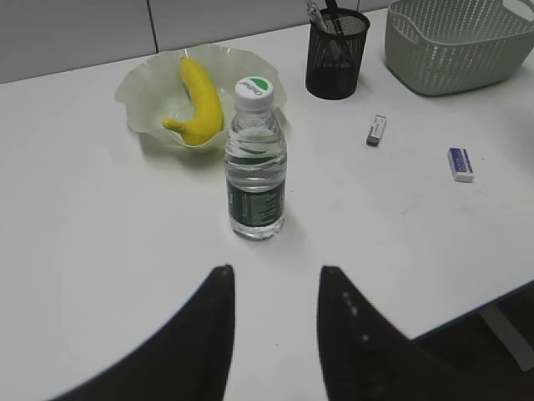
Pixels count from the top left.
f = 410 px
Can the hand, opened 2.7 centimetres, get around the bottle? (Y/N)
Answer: N.
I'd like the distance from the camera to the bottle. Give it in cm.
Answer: It's roughly 34.9 centimetres from the lens.
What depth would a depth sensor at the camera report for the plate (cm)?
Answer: It's 55.6 centimetres away.
